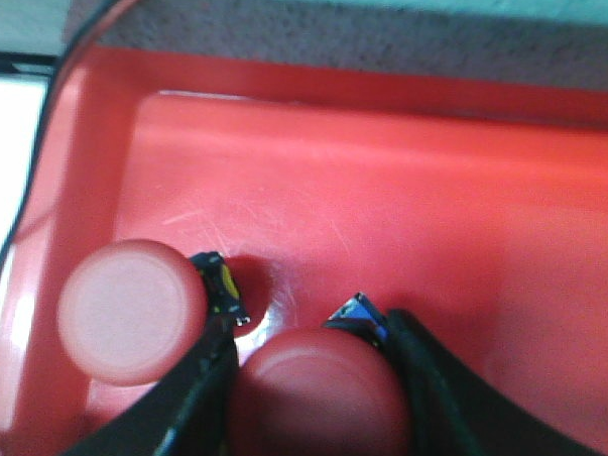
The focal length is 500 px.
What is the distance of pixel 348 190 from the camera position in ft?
0.715

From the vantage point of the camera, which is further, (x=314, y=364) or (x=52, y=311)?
(x=52, y=311)

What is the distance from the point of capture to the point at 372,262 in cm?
21.2

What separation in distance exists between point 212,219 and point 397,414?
0.143m

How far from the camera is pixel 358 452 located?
8.9 cm

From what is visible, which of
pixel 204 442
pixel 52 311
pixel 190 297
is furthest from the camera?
pixel 52 311

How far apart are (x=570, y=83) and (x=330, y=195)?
0.325 ft

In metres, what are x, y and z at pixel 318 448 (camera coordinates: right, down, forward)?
(0.003, 0.039, 0.090)

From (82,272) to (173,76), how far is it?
0.103 metres

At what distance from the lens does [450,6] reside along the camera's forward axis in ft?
0.437

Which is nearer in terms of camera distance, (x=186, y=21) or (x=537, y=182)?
(x=186, y=21)

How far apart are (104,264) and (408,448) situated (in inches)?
3.59

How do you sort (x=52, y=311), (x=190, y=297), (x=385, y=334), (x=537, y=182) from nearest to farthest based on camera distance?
(x=385, y=334), (x=190, y=297), (x=52, y=311), (x=537, y=182)

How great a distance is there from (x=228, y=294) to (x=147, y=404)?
0.092 meters

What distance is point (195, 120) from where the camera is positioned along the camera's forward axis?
0.225 meters

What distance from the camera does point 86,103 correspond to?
0.656ft

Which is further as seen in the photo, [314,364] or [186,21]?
[186,21]

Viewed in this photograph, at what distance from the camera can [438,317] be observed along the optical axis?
8.16 inches

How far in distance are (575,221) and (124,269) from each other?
182 mm

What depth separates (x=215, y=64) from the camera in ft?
0.625

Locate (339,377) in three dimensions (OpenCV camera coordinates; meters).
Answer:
(0.007, 0.028, 0.093)

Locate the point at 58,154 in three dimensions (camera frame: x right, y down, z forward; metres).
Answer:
(-0.095, -0.029, 0.195)

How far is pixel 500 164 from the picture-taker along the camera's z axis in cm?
21.9
